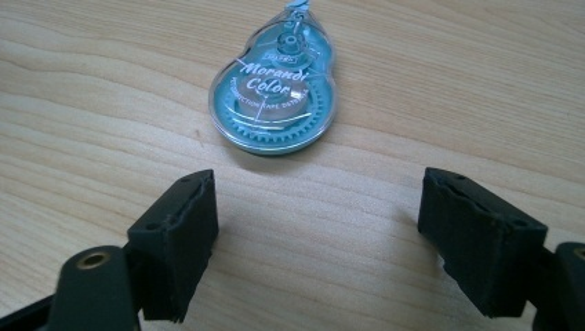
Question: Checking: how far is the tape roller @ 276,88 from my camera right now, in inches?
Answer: That's 4.6 inches.

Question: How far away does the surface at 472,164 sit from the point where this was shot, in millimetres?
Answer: The camera is 120 millimetres from the surface at 472,164.

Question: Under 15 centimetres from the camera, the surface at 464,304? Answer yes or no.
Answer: yes

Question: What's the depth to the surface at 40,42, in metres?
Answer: Roughly 0.158 metres from the viewpoint.

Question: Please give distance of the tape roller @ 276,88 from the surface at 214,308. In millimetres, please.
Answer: ~81 millimetres

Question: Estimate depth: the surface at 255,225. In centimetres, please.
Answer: Approximately 10.7 centimetres.

